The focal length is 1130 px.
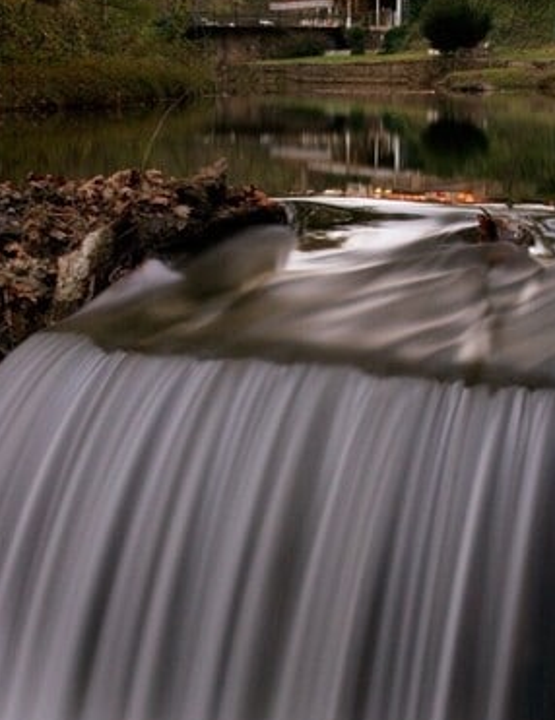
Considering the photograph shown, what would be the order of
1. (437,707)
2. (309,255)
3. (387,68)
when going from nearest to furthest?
(437,707) → (309,255) → (387,68)

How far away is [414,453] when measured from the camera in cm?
378

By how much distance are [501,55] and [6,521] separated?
3181cm

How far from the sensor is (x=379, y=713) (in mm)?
3376

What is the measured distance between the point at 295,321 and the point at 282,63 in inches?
1039

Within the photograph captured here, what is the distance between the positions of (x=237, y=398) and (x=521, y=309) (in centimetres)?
137

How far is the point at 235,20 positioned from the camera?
84.7 feet

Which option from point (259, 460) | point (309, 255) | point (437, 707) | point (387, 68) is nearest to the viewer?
point (437, 707)

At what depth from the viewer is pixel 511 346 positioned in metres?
4.28

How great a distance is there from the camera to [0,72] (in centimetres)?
1636

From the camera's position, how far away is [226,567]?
3.77 metres

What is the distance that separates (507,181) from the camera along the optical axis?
9344 millimetres

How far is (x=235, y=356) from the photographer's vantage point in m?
4.49

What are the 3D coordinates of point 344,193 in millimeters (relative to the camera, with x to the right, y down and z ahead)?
(508, -1245, 8562)

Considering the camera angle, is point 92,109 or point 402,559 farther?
point 92,109

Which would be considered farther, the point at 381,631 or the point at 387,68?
the point at 387,68

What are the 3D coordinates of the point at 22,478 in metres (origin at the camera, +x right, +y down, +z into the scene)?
(-0.96, 0.45, 4.30)

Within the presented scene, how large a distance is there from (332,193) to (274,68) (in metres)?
21.8

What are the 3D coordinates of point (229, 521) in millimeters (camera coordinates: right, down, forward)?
(-163, 558, 3887)

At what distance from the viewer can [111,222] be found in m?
5.59

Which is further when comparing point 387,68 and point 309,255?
point 387,68

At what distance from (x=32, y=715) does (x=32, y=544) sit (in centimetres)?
63

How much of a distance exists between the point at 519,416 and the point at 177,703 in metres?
1.46
